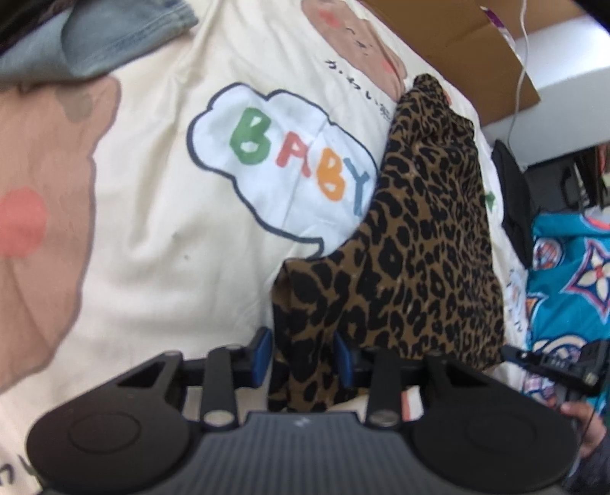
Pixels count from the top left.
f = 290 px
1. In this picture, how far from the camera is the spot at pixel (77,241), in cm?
9.8
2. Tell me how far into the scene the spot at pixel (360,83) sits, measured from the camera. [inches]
10.1
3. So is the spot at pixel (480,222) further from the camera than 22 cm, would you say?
yes
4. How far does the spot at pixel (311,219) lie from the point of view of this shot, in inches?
7.0
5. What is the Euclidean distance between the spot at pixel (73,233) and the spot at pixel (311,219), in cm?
13.8
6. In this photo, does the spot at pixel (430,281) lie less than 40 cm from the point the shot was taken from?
yes
